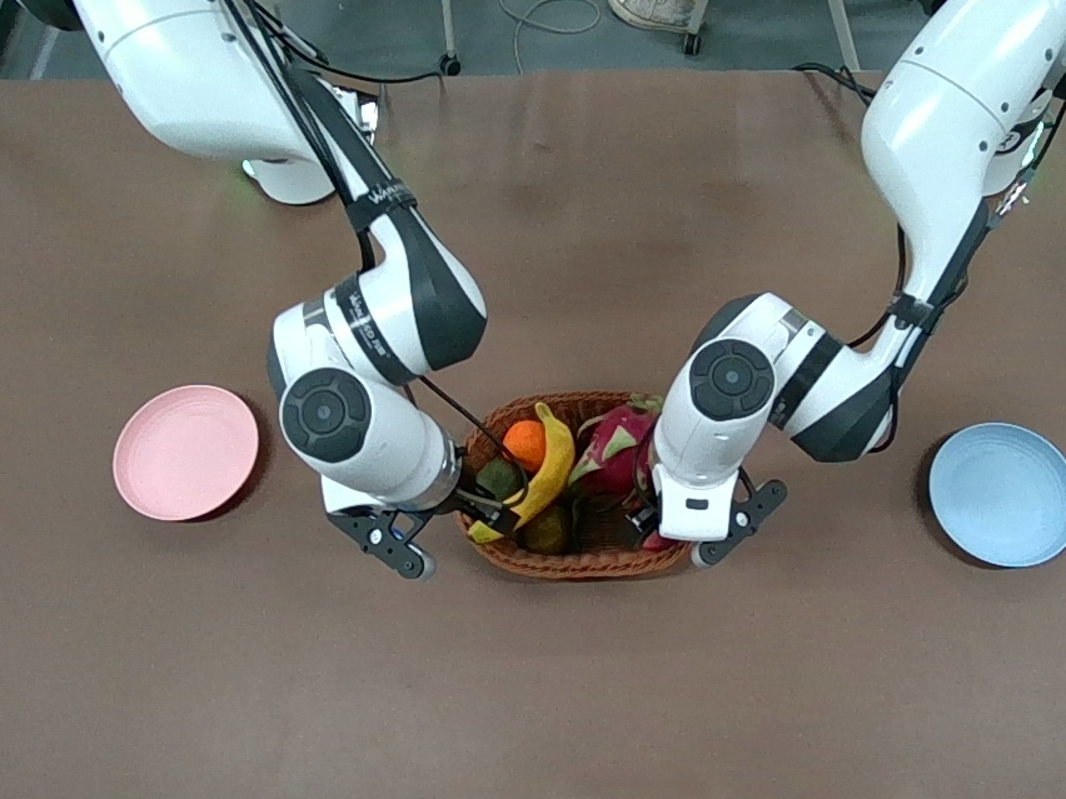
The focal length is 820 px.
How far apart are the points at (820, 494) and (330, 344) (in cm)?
69.1
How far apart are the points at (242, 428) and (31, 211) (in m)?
0.550
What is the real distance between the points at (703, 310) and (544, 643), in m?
0.528
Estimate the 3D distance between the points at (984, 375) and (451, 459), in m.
0.802
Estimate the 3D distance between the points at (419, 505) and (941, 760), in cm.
69.8
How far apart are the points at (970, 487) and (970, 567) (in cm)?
11.1
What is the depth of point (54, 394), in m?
1.186
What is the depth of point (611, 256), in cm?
123.9
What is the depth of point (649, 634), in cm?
105.4
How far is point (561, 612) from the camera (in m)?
1.064
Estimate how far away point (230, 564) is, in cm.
109.8
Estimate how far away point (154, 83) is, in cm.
59.2
